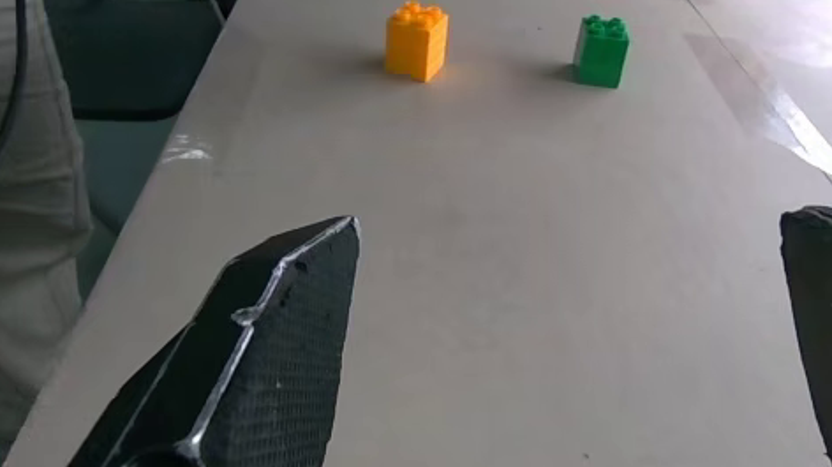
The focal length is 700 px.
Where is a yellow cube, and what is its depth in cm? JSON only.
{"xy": [415, 27], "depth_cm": 41.9}
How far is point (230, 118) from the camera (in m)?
0.387
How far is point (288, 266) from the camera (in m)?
0.076
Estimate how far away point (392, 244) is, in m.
0.320
